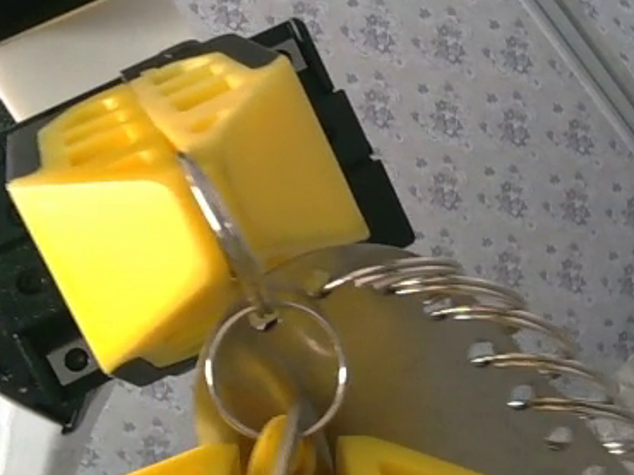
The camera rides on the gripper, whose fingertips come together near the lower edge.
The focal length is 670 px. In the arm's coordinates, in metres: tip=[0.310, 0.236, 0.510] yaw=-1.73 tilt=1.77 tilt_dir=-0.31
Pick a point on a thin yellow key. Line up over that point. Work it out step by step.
Thin yellow key: pixel (290, 474)
Going straight down, the gripper lands at: (287, 470)
Offset right in the picture ≈ 0.004 m
Offset up in the picture ≈ -0.012 m
Picture right, in the arm's axes = (cos(yaw), sin(yaw)) = (cos(-1.73), sin(-1.73)) = (-0.159, -0.987)
Picture up, in the arm's axes = (-sin(yaw), cos(yaw)) = (0.987, -0.159)
Move = offset right · picture right + offset up · picture up = 0.004 · (-0.159, -0.987) + (-0.012) · (0.987, -0.159) = (-0.012, -0.002) m
Goal = tip + move = (0.310, 0.236) + (-0.012, -0.002) = (0.298, 0.234) m
Length of the move = √((-0.012)² + (-0.002)²) = 0.012 m
Lined up before moving (within 0.02 m)? 0.012 < 0.02, so yes
